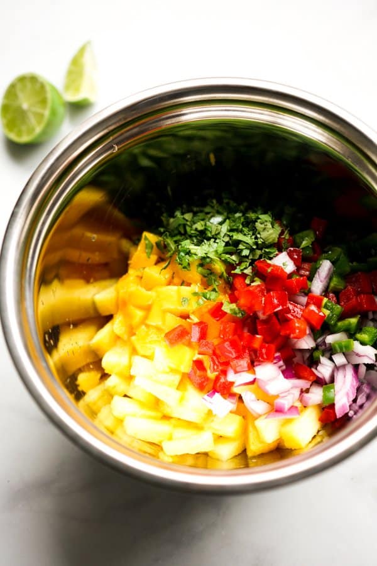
Question: Where along the depth axis is point <78, 273>, counting from the camera? Measure in centimeters. Reply in plain English.
Answer: From the viewpoint of this photo, point <78, 273> is 47.1 cm away.

Question: Which has the lower depth value, the cut lime at pixel <81, 77> or the diced red onion at pixel <285, 414>? Reply in plain English.
Answer: Weighing the cut lime at pixel <81, 77> against the diced red onion at pixel <285, 414> for camera distance, the nearer is the diced red onion.

Question: If I'm looking through this camera, how far away is the diced pineapple at pixel <132, 409>? Measure in centimeters. Reply in plain English.
Answer: From the viewpoint of this photo, the diced pineapple at pixel <132, 409> is 44.9 cm away.

Question: What's the depth of point <331, 71> in this frame? Measure in centimeters. Reply in plain English.
Answer: Point <331, 71> appears at a camera distance of 52.7 cm.

